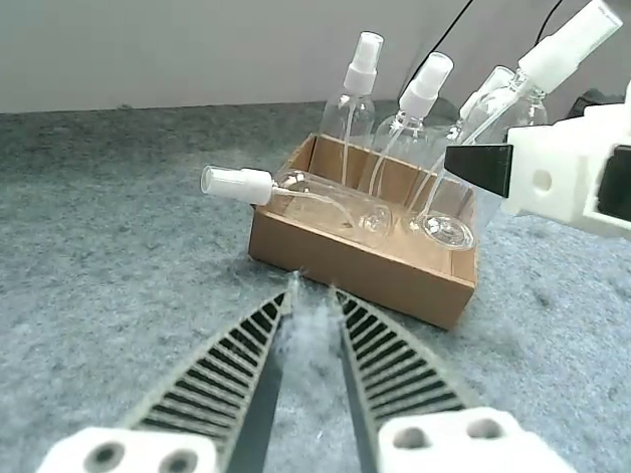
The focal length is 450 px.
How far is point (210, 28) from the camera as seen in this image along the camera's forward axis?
18.25 inches

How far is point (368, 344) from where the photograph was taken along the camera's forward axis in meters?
0.111

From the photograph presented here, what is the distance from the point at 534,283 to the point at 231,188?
266mm

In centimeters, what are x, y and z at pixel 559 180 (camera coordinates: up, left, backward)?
(2.3, -9.9, -18.4)

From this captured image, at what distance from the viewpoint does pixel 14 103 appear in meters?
0.404

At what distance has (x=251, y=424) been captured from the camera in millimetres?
92

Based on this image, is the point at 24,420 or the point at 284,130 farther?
the point at 284,130

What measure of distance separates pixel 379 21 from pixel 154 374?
512mm

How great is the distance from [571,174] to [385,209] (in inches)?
9.50

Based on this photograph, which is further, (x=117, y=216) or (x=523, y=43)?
(x=523, y=43)

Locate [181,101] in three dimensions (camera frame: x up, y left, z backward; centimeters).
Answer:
(14.6, 14.6, -49.4)

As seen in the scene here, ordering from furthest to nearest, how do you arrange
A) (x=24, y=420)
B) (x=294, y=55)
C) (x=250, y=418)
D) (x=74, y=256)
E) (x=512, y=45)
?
(x=512, y=45) > (x=294, y=55) > (x=74, y=256) > (x=24, y=420) > (x=250, y=418)

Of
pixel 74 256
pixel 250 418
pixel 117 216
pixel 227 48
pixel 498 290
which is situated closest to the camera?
pixel 250 418

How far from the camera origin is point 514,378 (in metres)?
0.293

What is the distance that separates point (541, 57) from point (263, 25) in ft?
1.124

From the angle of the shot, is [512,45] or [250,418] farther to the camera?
[512,45]

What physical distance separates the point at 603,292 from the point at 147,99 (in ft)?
1.553

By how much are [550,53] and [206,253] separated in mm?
238

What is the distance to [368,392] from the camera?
0.315 feet

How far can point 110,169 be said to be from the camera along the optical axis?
373 mm

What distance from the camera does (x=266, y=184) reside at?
0.295 metres

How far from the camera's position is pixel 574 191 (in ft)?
0.584

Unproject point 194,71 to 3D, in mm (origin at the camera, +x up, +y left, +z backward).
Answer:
(174, 128, -482)
